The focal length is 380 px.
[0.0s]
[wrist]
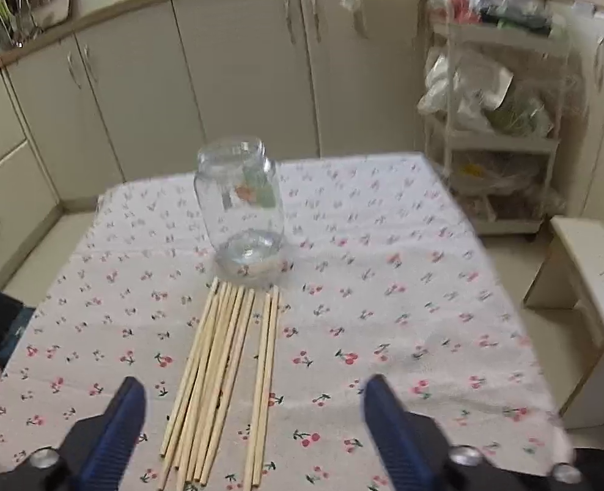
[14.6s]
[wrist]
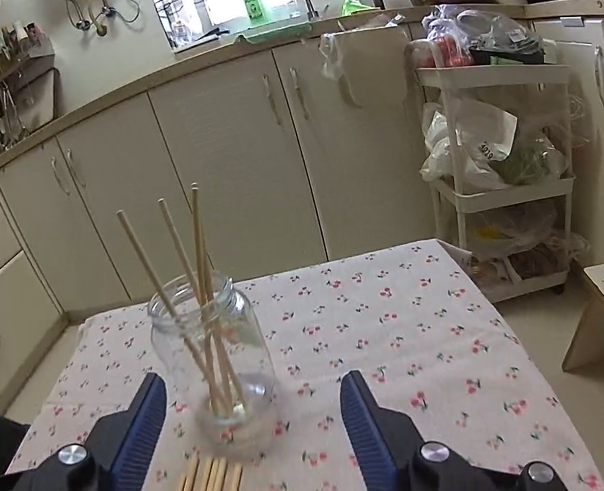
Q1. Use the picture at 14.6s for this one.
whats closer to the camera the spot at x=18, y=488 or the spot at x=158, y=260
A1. The spot at x=18, y=488.

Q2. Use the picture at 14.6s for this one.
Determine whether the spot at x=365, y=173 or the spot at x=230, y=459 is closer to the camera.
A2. The spot at x=230, y=459.

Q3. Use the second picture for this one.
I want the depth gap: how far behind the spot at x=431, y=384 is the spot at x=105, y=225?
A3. 0.878 m.

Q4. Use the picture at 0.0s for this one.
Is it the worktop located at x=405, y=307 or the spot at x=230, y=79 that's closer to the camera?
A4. The worktop located at x=405, y=307.

